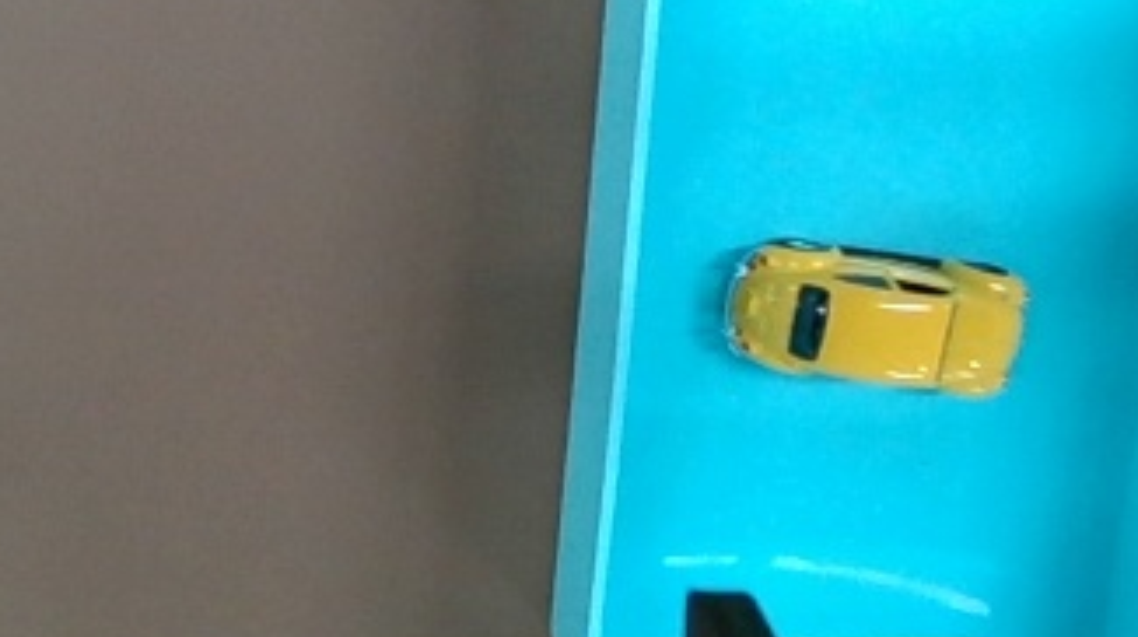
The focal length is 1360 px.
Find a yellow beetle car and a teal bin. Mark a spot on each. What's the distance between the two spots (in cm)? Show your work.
Yellow beetle car: at (880, 316), depth ≈ 46.5 cm
Teal bin: at (1136, 71), depth ≈ 48.9 cm
Gap across the image ≈ 13.3 cm
Depth gap = 48.9 − 46.5 = 2.4 cm
Total distance = √(gap across the image² + depth gap²) = √(13.3² + 2.4²) = 13.5 cm
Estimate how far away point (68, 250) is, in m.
0.487
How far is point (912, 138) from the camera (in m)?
0.492
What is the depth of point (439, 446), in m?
0.506
